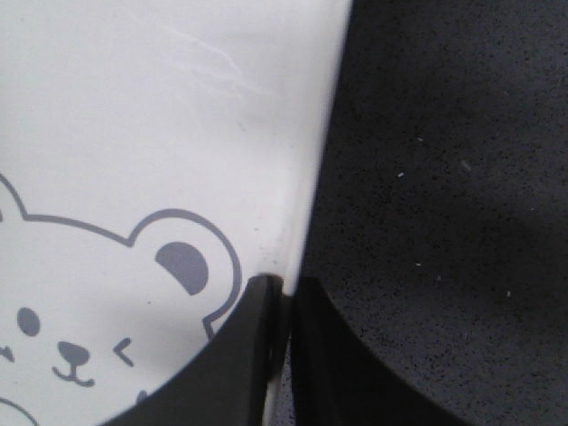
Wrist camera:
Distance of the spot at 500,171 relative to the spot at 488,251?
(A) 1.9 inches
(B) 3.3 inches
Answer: (A)
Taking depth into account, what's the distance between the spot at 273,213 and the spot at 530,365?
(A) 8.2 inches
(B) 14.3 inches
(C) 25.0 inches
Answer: (A)
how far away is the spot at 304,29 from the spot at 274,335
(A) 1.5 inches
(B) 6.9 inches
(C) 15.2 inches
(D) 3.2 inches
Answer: (D)
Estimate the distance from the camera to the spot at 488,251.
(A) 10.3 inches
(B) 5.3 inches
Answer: (A)
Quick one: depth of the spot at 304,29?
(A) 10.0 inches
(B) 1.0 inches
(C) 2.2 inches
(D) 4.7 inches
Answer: (D)
